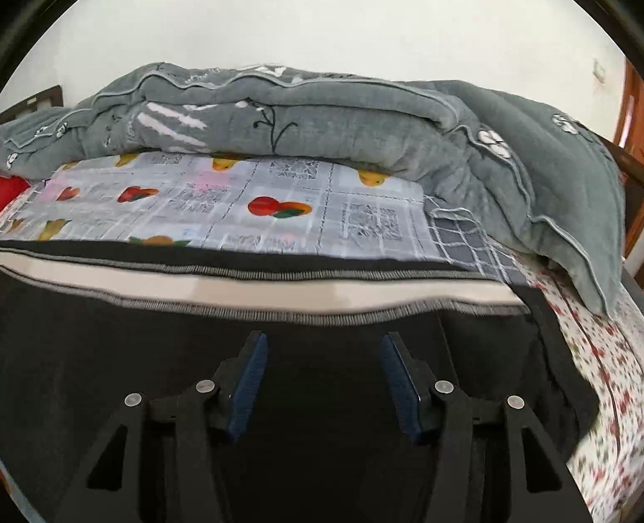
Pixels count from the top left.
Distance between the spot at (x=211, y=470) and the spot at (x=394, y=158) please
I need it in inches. about 16 inches
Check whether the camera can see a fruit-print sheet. yes
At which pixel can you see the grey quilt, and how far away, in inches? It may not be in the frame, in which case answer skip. (x=319, y=126), 13 inches
